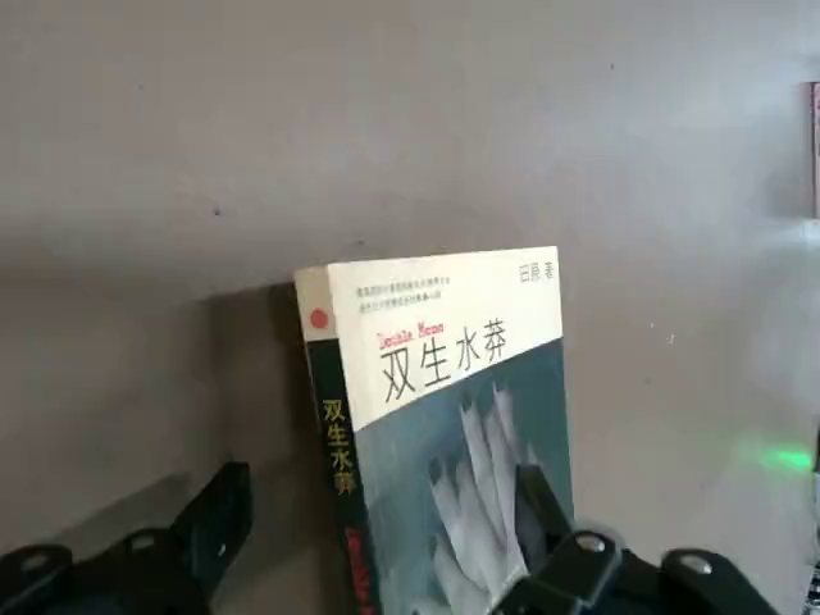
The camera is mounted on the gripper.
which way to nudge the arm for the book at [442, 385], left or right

right

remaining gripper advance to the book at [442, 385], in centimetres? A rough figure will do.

3

